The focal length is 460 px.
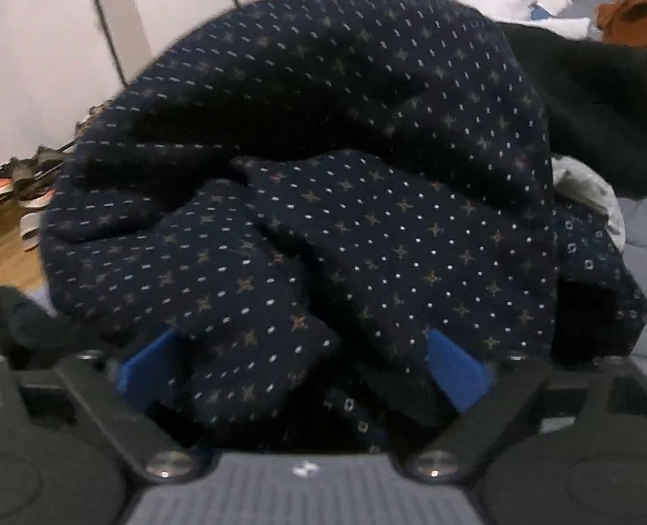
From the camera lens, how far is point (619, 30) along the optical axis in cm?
61.8

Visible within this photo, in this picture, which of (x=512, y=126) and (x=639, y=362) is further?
(x=639, y=362)

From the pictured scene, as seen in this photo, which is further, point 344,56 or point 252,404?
point 344,56

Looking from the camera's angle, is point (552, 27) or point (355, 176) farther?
point (552, 27)

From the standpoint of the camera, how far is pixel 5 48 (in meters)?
1.417

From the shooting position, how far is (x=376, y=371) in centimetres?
16.9

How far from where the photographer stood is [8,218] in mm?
1578

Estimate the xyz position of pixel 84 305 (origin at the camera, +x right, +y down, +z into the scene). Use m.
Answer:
(-0.103, 0.020, 0.177)

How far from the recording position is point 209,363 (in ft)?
0.511

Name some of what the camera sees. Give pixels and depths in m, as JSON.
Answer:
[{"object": "shirt", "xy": [322, 180], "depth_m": 0.181}, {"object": "black knit", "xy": [598, 119], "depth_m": 0.344}]

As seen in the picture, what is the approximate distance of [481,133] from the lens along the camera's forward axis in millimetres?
173

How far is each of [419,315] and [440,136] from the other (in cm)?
7.2

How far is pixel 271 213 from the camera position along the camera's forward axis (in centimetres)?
17.2

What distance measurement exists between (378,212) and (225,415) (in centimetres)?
9.5

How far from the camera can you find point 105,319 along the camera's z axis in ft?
0.566

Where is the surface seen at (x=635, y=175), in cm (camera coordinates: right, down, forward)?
(28.1, -7.1, 33.4)

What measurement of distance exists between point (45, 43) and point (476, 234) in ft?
6.706

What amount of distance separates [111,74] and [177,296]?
2.011 metres
